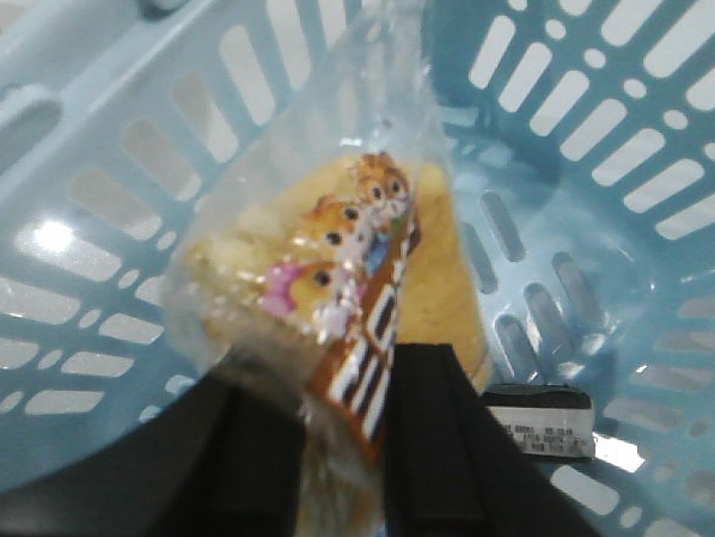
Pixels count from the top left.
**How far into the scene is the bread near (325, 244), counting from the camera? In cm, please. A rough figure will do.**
~9 centimetres.

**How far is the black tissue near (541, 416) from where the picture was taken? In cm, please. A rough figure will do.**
~25 centimetres.

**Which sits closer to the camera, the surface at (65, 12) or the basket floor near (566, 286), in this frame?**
The surface at (65, 12).

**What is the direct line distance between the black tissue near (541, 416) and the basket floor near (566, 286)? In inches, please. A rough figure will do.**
~3 inches.

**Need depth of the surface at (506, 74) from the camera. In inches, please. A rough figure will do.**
~11 inches.

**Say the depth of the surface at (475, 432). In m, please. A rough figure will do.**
~0.09 metres.

